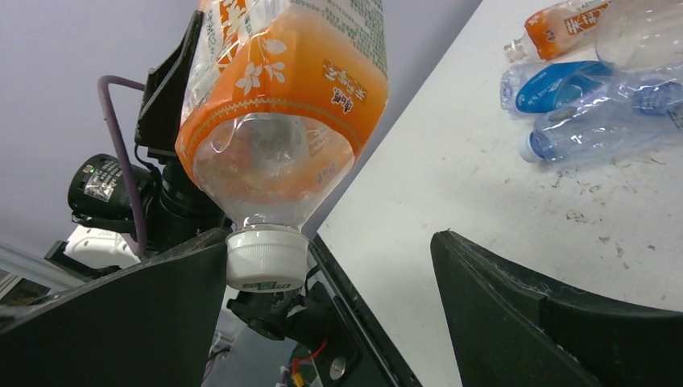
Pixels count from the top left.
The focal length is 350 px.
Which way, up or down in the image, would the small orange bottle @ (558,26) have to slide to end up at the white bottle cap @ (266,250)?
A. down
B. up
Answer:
A.
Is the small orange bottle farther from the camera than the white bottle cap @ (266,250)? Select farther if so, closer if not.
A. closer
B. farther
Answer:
B.
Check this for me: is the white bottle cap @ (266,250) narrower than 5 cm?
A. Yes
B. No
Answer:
A.
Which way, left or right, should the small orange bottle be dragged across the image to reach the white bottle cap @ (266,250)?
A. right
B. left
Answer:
B.
